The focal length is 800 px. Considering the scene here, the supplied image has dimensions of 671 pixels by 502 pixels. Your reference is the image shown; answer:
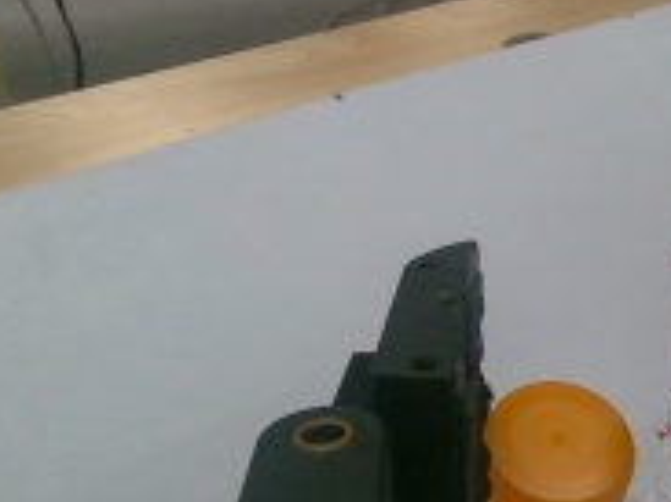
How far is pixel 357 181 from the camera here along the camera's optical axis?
35.2cm

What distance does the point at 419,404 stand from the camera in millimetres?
76

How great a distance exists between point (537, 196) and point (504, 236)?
0.105ft

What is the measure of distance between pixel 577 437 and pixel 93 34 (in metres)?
2.04

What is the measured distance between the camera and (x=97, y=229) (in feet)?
1.10

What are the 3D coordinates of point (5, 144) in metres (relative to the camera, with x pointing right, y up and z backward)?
(-0.151, 0.049, -0.419)

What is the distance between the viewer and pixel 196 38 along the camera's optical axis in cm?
196.1

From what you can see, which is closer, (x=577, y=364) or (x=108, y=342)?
(x=577, y=364)

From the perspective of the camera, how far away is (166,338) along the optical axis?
0.29 metres

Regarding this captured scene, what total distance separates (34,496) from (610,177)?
25.5cm

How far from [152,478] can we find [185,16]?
6.340 feet

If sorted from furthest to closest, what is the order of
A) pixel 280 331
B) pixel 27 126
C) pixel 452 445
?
1. pixel 27 126
2. pixel 280 331
3. pixel 452 445

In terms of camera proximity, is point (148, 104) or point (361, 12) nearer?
point (148, 104)

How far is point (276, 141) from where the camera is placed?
1.241 feet

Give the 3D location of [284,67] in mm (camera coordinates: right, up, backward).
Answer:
(-26, 103, -471)

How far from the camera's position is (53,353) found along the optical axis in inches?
11.23

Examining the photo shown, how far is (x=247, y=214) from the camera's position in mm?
339

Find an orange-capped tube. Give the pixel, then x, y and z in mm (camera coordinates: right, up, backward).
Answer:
[555, 467], at (28, -28, -97)
